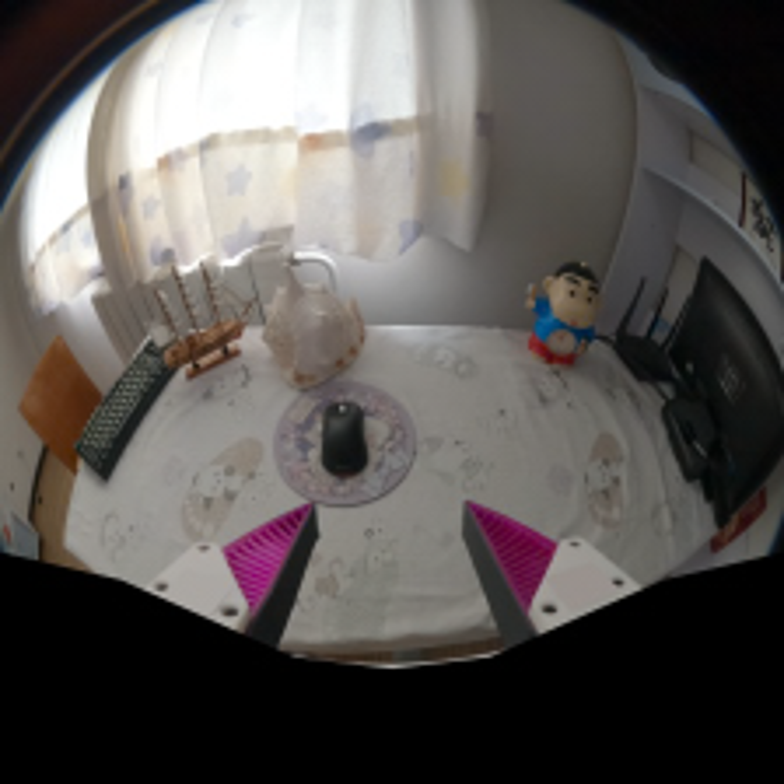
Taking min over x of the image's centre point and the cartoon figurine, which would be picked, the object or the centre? The centre.
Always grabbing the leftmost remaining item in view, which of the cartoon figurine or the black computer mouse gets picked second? The cartoon figurine.
